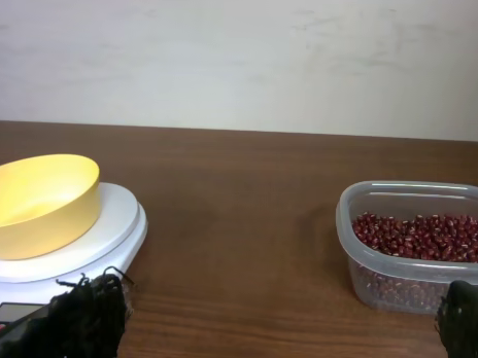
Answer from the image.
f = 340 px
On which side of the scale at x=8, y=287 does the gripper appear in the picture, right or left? right
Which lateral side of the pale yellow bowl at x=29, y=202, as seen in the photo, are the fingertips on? right
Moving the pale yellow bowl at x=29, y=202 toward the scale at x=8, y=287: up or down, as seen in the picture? down
